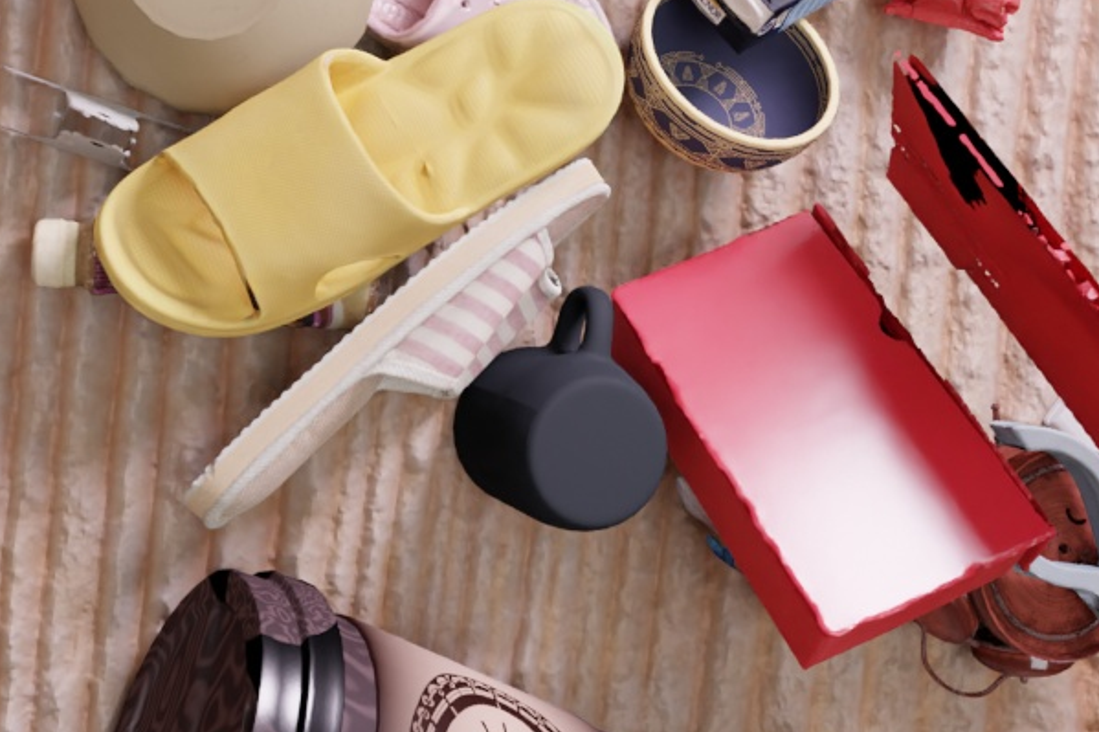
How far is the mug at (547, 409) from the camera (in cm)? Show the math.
Opposite edges: (454, 446), (613, 308)
Actual span parallel to the image plane ≈ 10.7 cm
Span in the image = √((613 − 454)² + (446 − 308)²) = 211 px
Focal length ≈ 1680 px
Depth = focal length × actual span ÷ span in the image = 1680 × 10.7 ÷ 211 = 85.2 cm
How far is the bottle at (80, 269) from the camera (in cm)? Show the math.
Opposite edges: (31, 249), (372, 300)
Actual span parallel to the image plane ≈ 16.8 cm
Span in the image = √((372 − 31)² + (300 − 249)²) = 345 px
Depth = focal length × actual span ÷ span in the image = 1680 × 16.8 ÷ 345 = 81.8 cm
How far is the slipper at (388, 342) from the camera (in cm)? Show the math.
Opposite edges: (210, 528), (600, 173)
Actual span parallel to the image plane ≈ 26.1 cm
Span in the image = √((600 − 210)² + (528 − 173)²) = 527 px
Depth = focal length × actual span ÷ span in the image = 1680 × 26.1 ÷ 527 = 83.2 cm
